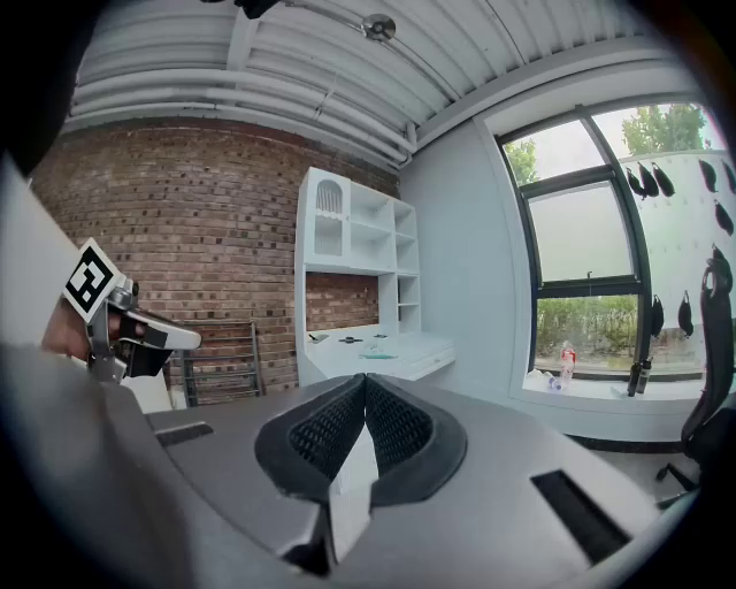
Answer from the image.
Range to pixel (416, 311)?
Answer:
1498 mm.
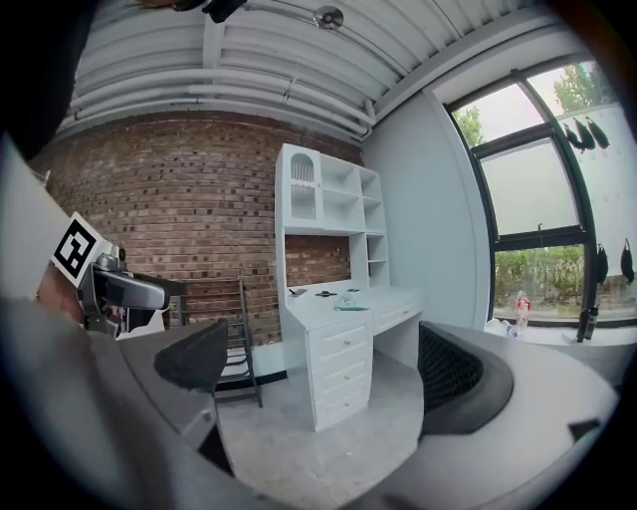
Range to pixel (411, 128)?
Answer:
1141 mm.
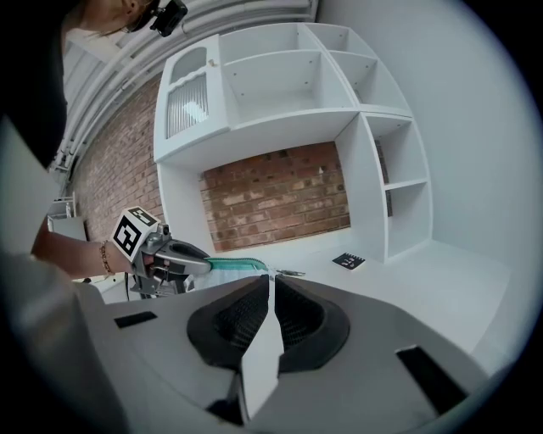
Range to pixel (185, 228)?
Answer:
449 mm.
